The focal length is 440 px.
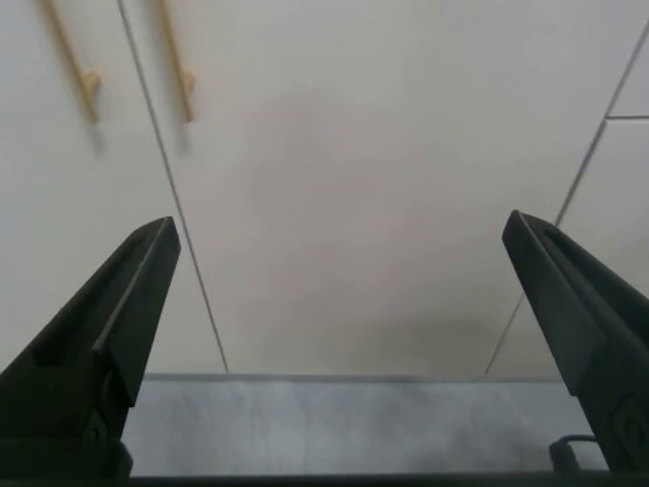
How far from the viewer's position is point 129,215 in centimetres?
44.3

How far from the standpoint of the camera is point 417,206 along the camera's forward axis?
441 millimetres

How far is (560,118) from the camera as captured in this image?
1.232ft

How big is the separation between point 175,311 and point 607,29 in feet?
1.728

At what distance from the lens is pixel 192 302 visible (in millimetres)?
545

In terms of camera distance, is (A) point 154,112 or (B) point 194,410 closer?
(A) point 154,112

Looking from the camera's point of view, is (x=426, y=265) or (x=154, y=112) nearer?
(x=154, y=112)

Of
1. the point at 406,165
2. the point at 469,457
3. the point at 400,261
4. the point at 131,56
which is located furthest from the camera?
the point at 469,457

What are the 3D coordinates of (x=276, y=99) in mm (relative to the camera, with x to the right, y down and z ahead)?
(-40, -118, 358)

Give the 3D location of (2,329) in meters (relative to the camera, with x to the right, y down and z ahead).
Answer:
(-0.444, 0.118, 0.581)

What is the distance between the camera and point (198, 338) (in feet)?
1.986

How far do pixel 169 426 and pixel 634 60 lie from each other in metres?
0.797

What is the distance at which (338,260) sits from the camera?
494mm

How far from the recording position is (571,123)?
0.379 m

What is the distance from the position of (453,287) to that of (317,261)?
170mm

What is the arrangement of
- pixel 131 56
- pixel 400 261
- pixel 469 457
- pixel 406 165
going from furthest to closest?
1. pixel 469 457
2. pixel 400 261
3. pixel 406 165
4. pixel 131 56

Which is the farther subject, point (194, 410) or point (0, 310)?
point (194, 410)

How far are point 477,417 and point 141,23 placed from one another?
0.753m

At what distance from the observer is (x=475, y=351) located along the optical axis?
63.4 cm

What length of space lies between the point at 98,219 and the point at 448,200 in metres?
0.356

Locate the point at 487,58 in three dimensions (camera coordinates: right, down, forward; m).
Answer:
(0.124, -0.141, 0.338)

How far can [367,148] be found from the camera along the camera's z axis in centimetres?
39.2

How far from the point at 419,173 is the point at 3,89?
361mm
